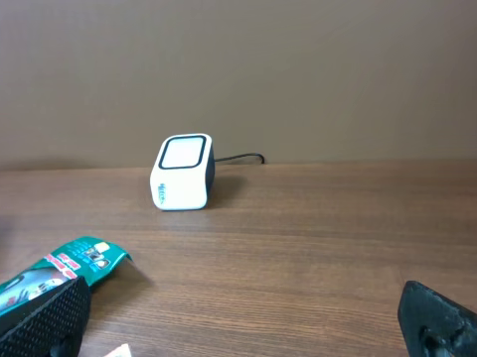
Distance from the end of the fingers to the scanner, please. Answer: Around 16.4 inches, I'd say.
